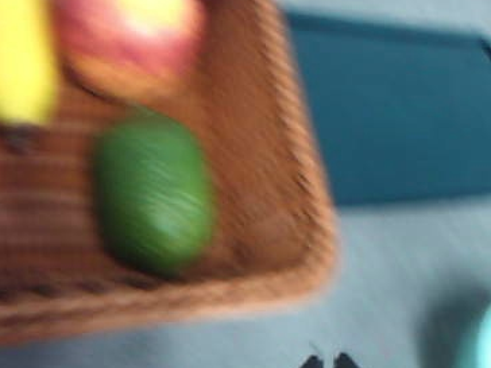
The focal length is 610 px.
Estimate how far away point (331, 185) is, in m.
0.400
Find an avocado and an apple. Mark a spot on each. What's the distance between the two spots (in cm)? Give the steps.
Avocado: at (154, 193), depth ≈ 27.3 cm
Apple: at (132, 15), depth ≈ 29.6 cm
Gap across the image ≈ 8.8 cm
Depth gap = 29.6 - 27.3 = 2.3 cm
Total distance = √(gap across the image² + depth gap²) = √(8.8² + 2.3²) = 9.1 cm
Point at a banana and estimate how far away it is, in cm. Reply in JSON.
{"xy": [0, 15], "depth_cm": 28.7}
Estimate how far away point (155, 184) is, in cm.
27.4
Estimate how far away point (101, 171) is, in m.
0.286
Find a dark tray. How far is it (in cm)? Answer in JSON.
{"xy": [414, 104], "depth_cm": 47.5}
